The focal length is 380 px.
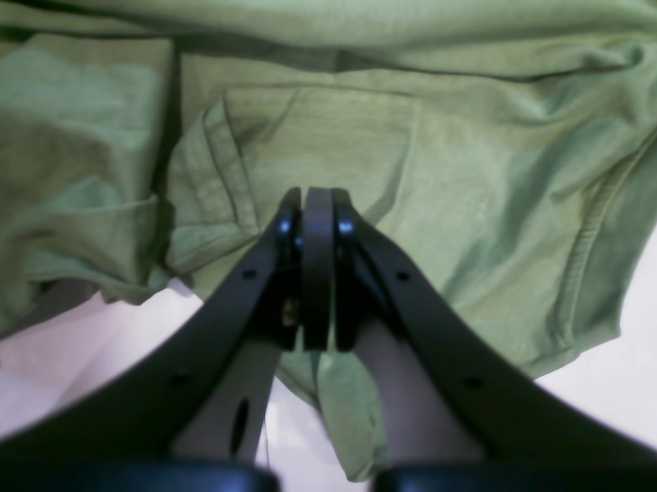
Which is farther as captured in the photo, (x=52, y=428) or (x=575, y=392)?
(x=575, y=392)

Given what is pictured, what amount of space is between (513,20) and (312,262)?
0.515 ft

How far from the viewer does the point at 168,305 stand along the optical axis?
0.669 feet

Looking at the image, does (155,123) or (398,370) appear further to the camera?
(155,123)

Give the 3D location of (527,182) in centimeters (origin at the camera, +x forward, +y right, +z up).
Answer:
(19.1, 10.1, 3.2)

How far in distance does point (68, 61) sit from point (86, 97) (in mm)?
21

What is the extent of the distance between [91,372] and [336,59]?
215mm

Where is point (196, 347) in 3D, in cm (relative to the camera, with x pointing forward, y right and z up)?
(6.3, -2.2, -1.7)

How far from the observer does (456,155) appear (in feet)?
0.62

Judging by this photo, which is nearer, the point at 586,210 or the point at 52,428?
the point at 52,428

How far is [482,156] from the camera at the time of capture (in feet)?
0.62

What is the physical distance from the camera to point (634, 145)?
187 mm

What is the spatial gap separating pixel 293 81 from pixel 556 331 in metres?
0.19

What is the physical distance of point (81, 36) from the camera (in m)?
0.17

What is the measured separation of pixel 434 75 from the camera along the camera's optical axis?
181 millimetres

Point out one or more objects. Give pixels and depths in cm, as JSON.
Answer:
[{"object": "t-shirt", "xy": [466, 171], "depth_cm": 19.0}]

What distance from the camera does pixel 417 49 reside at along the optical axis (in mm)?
172

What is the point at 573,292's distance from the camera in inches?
8.02
